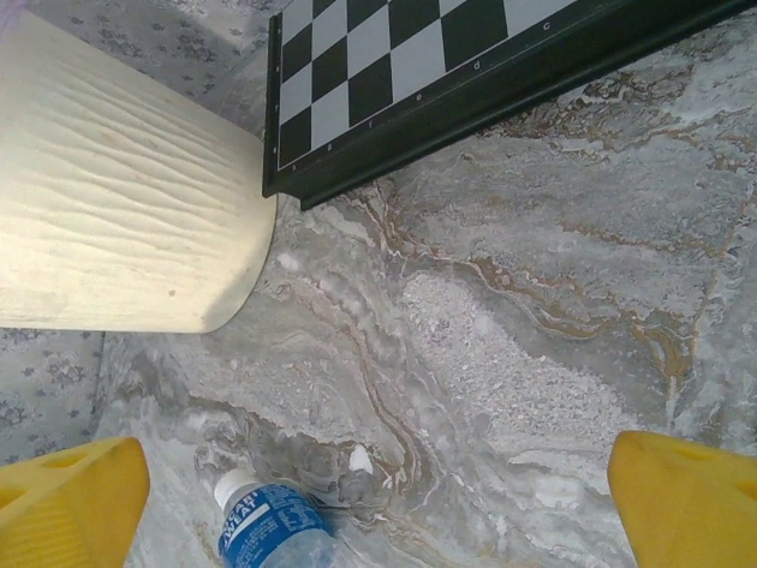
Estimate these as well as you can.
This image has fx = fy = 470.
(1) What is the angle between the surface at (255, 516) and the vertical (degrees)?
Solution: 42
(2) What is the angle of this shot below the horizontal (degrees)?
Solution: 46
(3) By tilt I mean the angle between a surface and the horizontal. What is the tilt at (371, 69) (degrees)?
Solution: 1
